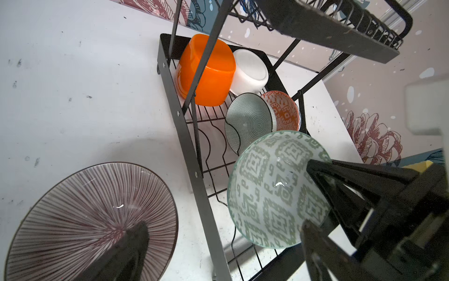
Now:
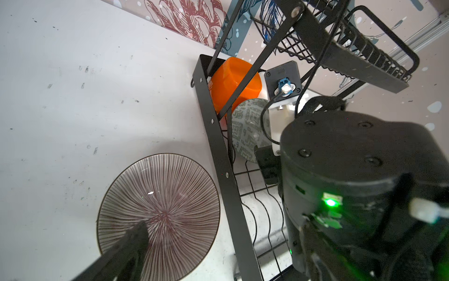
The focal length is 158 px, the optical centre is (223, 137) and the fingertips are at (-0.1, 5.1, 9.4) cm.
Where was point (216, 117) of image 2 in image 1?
[181, 108]
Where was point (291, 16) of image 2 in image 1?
out of view
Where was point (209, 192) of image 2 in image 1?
[166, 202]
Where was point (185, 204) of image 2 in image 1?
[144, 216]
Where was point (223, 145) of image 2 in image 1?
[190, 139]
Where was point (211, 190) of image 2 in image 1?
[168, 199]
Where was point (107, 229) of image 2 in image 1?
[25, 270]
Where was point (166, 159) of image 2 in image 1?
[110, 169]
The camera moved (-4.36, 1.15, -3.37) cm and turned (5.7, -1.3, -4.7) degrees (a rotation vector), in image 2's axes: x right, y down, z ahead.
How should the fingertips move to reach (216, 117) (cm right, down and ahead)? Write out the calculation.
Match in image 1: (181, 108)
Lens distortion: small
Without the rotation = (181, 108) rotated by (-5.7, 1.3, 4.7) degrees = (187, 121)
Parallax in x = 187 - 216 = -29 px
Pixels from centre = 187 - 223 = -36 px
Depth = (focal length · move right - pixels from centre · move ahead) / parallax = (158 · (-4.36) - (-36) · (-3.37)) / (-29) = (-688.88 - 121.32) / (-29) = -810.2 / (-29) = 27.9 cm
Right of the camera ≈ -1.2 cm
Down from the camera ≈ -3.2 cm
From the fingertips = (right, down, depth) - fingertips = (-1.2, -3.2, 27.9) - (-0.1, 5.1, 9.4) = (-1.1, -8.3, 18.5) cm
Between the fingers? no
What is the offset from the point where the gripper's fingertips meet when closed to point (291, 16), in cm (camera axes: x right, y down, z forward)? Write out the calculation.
Match in image 1: out of view, so can't triangulate
Estimated depth ≈ 15.4 cm
Right of the camera ≈ 6.6 cm
Down from the camera ≈ -11.0 cm
From the fingertips = (right, down, depth) - fingertips = (6.6, -11.0, 15.4) - (-0.1, 5.1, 9.4) = (6.7, -16.1, 6.0) cm
Between the fingers? no
